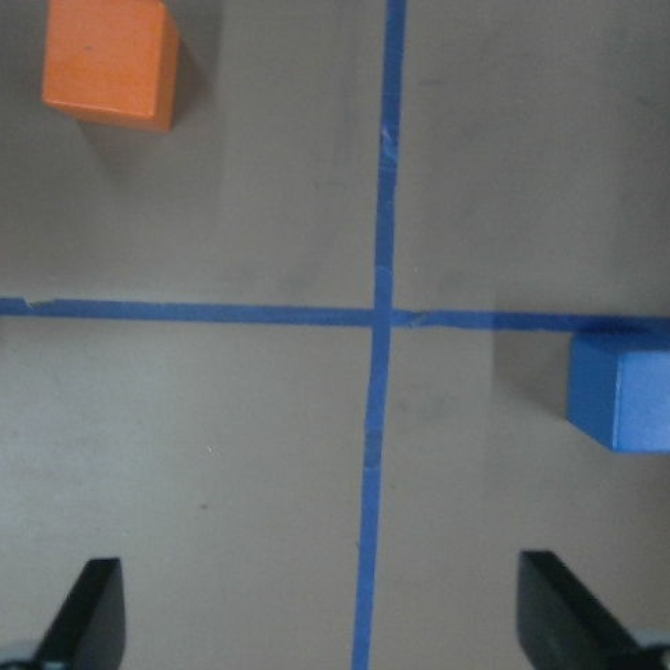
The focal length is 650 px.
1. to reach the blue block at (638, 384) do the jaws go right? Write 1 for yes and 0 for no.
1
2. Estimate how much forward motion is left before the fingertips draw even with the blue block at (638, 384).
14.7 cm
